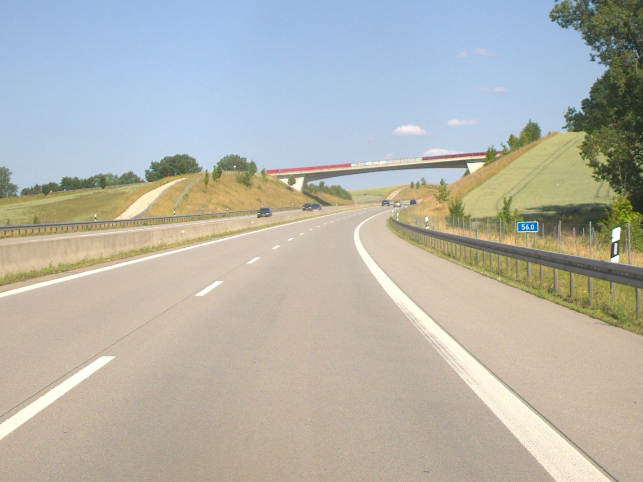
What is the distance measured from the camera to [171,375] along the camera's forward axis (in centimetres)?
1440

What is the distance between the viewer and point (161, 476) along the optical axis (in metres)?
8.94

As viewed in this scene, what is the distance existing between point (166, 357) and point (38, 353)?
143cm

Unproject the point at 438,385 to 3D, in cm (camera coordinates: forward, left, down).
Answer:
(1367, -104, 128)

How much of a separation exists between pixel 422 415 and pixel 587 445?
1.77 meters

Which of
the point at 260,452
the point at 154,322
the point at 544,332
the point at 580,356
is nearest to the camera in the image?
the point at 260,452

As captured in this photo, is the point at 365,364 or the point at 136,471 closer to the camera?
the point at 136,471

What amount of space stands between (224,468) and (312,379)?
496cm

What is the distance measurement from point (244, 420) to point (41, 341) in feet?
23.7

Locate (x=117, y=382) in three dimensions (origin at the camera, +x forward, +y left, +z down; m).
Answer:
(13.77, 1.83, 1.26)

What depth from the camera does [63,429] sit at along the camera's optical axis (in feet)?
35.3

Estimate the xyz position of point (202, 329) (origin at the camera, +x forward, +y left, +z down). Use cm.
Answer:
(1998, 154, 114)

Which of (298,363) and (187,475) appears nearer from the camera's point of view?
(187,475)

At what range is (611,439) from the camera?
10.5 meters

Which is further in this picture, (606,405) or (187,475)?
(606,405)

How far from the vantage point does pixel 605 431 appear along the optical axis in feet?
35.4

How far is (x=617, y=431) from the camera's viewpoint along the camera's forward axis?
10781 mm

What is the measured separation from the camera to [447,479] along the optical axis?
874cm

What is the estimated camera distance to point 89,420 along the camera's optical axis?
11.2 m

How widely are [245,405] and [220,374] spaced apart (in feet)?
8.02

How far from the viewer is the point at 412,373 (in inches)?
581

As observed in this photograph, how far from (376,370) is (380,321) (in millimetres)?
6572

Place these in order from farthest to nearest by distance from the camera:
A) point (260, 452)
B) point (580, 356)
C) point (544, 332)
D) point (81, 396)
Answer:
1. point (544, 332)
2. point (580, 356)
3. point (81, 396)
4. point (260, 452)
